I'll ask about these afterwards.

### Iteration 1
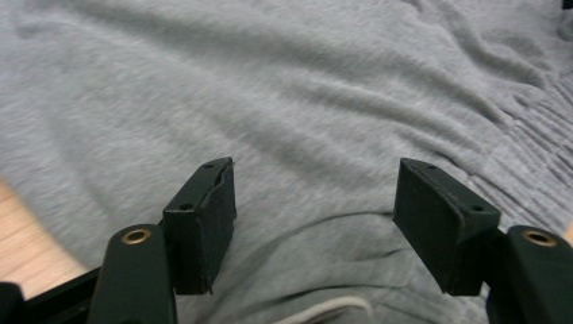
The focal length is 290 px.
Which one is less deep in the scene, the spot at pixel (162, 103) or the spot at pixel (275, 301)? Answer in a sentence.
That's the spot at pixel (275, 301).
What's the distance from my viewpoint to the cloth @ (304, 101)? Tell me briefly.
About 0.152 m from the camera.
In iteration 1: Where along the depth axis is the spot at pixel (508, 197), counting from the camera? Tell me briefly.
Approximately 0.134 m.
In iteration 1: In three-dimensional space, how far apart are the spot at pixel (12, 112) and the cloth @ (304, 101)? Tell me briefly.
Roughly 0.133 m.

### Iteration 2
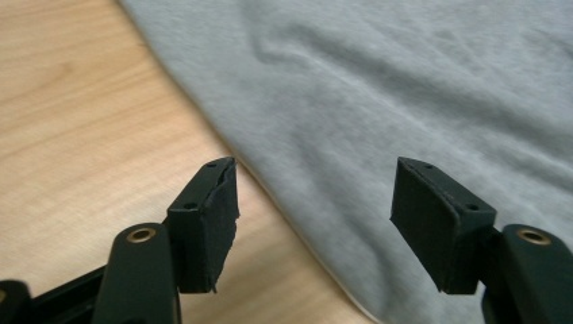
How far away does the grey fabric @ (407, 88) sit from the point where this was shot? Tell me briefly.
0.176 m.
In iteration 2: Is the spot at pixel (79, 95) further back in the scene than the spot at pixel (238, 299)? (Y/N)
Y

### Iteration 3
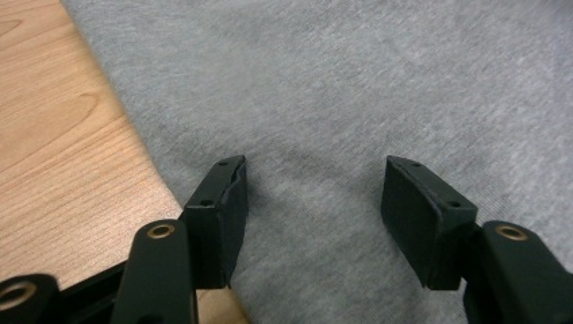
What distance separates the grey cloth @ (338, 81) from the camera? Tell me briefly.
Depth: 0.121 m.
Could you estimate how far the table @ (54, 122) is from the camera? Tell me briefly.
0.123 m or so.
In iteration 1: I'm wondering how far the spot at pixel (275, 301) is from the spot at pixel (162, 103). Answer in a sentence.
That's roughly 0.099 m.
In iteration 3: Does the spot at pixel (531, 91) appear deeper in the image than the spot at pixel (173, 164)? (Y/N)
Y

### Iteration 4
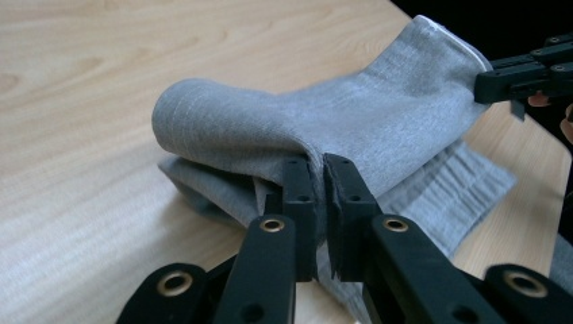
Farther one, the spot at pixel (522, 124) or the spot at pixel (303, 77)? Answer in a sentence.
The spot at pixel (522, 124) lies farther out.
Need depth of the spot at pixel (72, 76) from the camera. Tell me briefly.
0.200 m.

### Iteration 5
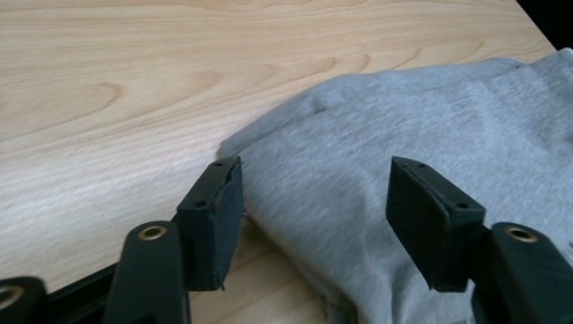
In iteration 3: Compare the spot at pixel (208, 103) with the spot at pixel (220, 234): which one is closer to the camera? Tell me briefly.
Going with the spot at pixel (220, 234).
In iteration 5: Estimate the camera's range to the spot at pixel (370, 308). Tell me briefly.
Maybe 0.098 m.

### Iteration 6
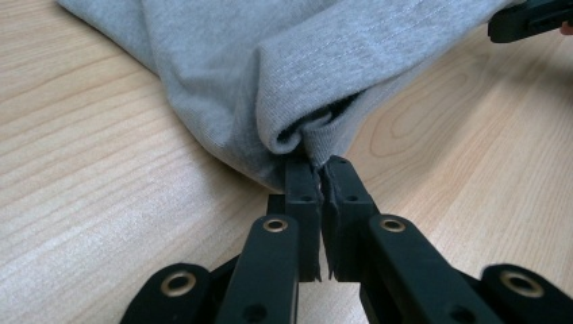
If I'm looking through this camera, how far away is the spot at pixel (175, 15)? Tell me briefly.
0.126 m.
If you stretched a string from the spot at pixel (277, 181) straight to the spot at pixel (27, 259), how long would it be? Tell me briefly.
Looks like 0.088 m.
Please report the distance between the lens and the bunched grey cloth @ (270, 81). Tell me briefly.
Approximately 0.084 m.
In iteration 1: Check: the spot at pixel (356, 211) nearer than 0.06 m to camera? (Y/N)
N
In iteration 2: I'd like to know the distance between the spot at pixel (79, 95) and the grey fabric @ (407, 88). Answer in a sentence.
I'd say 0.182 m.
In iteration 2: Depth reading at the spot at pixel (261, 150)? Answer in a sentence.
I'd say 0.149 m.
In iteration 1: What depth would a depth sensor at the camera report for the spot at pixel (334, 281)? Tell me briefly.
Depth: 0.096 m.
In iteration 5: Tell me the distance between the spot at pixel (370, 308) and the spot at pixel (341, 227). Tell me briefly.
Roughly 0.029 m in a straight line.
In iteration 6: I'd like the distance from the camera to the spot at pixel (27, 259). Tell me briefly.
0.098 m.
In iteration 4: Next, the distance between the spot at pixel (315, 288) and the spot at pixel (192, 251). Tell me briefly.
0.077 m
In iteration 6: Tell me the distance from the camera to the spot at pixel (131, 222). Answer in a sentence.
I'd say 0.112 m.
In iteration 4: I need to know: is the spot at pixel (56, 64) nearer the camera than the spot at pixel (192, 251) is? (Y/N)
N
